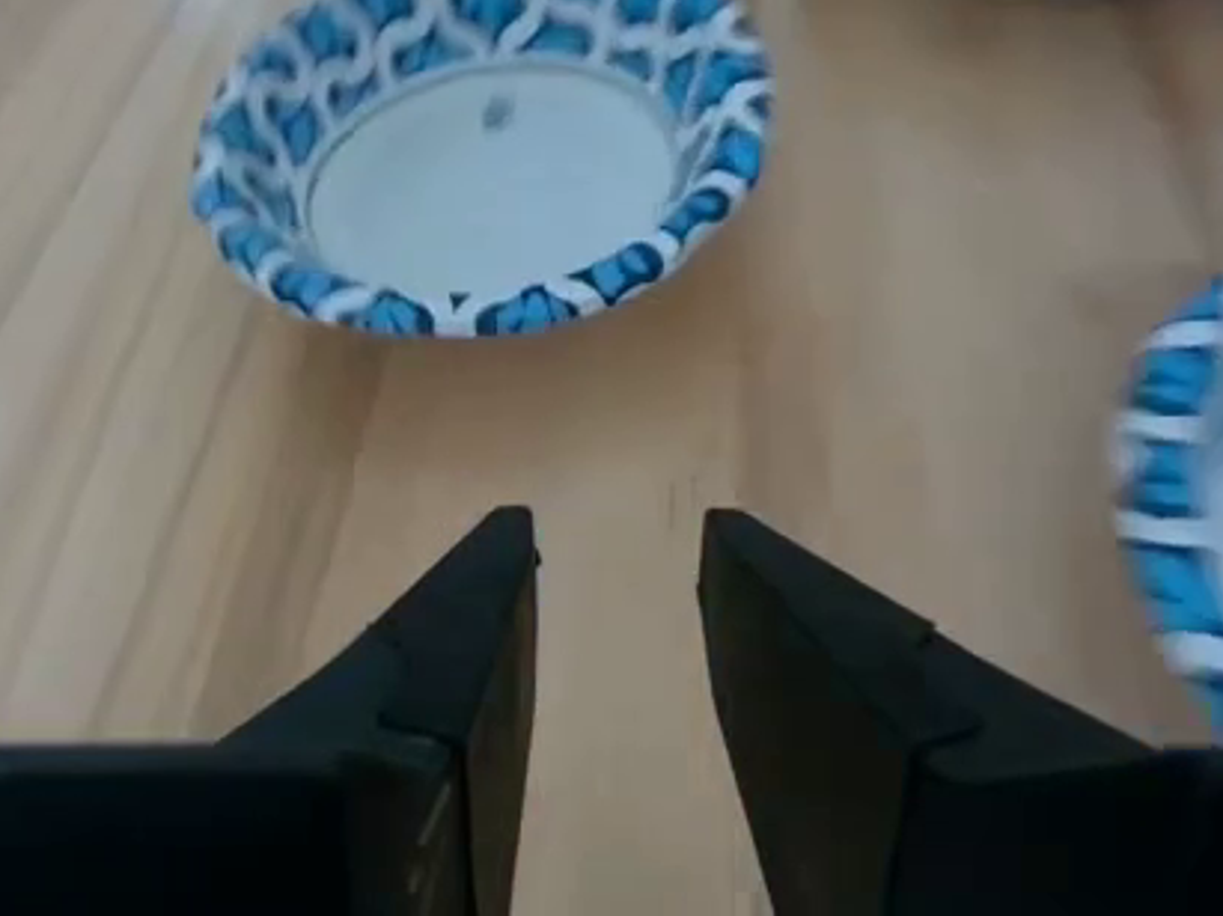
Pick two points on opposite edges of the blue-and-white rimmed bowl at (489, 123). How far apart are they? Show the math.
Physical size ≈ 17.3 cm
Edges: (200, 135), (763, 135)
Size in the image = 763 − 200 = 563 px
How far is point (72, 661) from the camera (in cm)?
25.9
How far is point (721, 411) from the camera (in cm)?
27.7
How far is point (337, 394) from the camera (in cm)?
30.0
